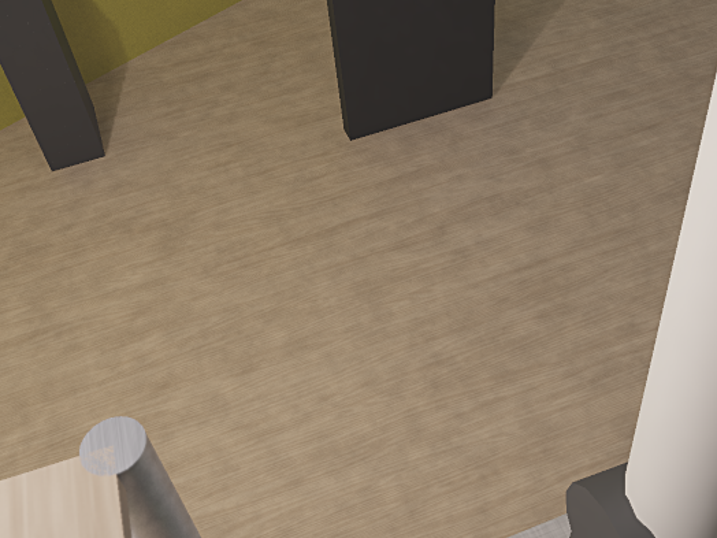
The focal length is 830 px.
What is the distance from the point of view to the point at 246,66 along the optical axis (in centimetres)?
254.9

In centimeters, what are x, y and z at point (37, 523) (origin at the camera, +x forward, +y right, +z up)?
(20.7, -7.9, -6.3)

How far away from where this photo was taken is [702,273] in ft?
1.050

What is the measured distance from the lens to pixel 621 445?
1.576 metres

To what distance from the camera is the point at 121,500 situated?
0.692 ft

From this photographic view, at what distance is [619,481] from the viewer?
1.581 ft

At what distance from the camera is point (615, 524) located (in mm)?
458

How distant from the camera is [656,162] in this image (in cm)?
209.2

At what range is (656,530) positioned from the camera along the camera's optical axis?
0.449m

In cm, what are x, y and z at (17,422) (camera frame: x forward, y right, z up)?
(174.3, -71.0, -31.8)

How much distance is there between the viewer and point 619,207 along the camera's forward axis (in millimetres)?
1997

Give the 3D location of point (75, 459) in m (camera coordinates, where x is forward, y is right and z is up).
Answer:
(0.218, -0.073, -0.049)
